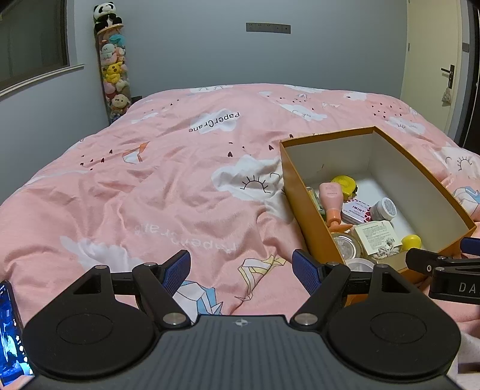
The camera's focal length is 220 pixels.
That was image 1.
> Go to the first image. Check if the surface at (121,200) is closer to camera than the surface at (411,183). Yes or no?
no
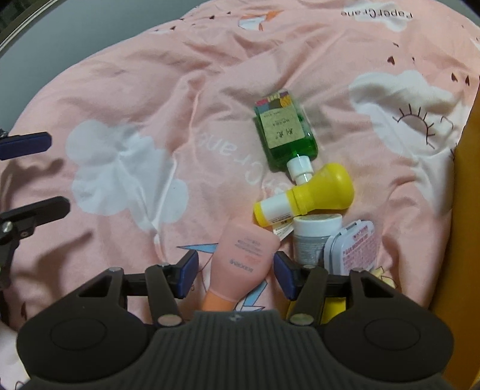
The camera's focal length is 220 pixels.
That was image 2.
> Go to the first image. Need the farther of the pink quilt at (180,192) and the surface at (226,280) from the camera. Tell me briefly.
Farther: the pink quilt at (180,192)
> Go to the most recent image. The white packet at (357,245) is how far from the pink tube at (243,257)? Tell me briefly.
Roughly 3 inches in a straight line.
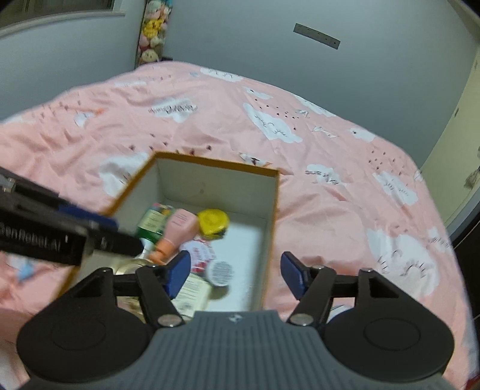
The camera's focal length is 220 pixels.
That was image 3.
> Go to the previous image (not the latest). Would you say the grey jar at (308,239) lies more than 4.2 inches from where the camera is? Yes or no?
yes
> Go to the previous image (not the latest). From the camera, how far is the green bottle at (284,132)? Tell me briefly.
Approximately 8 inches.
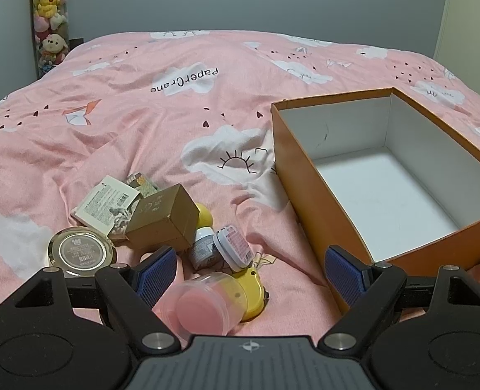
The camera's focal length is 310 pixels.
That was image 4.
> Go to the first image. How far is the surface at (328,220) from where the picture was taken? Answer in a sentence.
It's about 14 inches away.
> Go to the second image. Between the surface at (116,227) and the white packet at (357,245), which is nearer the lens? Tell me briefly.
The white packet at (357,245), I think.
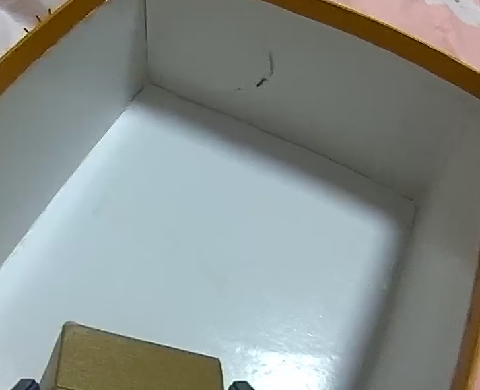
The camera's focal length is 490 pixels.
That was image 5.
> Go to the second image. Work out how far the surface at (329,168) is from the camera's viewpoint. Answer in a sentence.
The camera is 6 inches from the surface at (329,168).
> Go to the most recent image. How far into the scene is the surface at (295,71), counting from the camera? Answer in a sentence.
The depth is 11 inches.
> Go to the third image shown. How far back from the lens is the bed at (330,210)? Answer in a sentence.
It's about 15 inches away.
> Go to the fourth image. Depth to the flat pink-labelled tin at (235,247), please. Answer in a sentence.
The depth is 12 inches.
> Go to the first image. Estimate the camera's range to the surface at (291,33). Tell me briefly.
65 inches or so.
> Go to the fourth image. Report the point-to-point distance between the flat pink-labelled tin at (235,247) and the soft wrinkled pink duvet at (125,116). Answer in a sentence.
It comes to 13 inches.
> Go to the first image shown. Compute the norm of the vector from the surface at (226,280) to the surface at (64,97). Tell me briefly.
Just about 71 inches.
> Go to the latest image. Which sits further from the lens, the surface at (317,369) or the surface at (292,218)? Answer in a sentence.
The surface at (292,218) is farther.
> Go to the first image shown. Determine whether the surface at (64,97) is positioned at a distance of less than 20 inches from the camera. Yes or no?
no
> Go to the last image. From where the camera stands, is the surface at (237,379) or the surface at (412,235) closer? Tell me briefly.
the surface at (237,379)
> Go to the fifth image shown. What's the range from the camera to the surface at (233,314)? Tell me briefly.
About 10 inches from the camera.
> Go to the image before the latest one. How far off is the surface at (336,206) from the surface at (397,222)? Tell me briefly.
approx 7 inches
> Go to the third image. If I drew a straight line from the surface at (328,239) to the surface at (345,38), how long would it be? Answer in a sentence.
My estimate is 79 inches.
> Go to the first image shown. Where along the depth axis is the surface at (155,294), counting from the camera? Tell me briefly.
Roughly 3 inches from the viewpoint.
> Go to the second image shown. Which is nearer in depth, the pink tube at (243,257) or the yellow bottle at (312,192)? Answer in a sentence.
The pink tube is closer.
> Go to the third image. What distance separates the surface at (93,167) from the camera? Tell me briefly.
Roughly 15 inches from the viewpoint.
